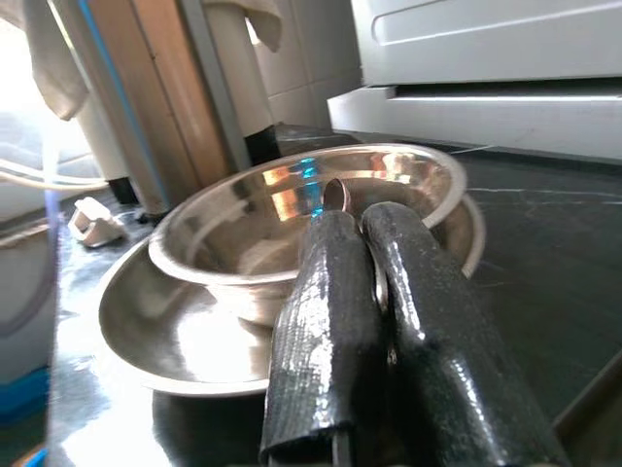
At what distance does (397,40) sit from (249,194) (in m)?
0.305

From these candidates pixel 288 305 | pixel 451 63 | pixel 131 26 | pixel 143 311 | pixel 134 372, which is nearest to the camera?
pixel 288 305

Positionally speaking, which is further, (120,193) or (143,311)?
(120,193)

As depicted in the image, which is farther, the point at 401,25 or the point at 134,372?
the point at 401,25

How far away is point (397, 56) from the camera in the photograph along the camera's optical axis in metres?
0.427

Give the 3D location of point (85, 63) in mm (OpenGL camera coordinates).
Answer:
(-168, 122, -282)

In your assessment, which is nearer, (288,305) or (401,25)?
(288,305)

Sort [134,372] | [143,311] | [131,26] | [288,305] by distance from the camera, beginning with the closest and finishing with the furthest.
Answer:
1. [288,305]
2. [134,372]
3. [143,311]
4. [131,26]

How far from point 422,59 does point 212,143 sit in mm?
244

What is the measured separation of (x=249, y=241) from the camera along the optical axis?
0.709 feet

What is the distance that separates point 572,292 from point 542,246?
0.139 ft

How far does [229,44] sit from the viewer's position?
1.217ft

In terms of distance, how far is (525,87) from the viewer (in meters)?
0.343

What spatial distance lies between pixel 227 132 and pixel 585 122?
0.968 feet

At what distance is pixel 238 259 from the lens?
0.686 feet

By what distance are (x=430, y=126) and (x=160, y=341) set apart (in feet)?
1.160

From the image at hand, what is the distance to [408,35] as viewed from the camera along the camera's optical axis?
407 millimetres

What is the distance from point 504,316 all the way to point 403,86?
0.355 m

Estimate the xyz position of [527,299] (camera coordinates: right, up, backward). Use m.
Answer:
(0.106, -0.035, -0.181)

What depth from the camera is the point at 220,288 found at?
0.483 ft

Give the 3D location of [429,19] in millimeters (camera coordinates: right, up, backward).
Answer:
(122, 210, -382)

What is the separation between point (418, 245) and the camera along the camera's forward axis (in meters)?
0.070

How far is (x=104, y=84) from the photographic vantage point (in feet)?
0.953
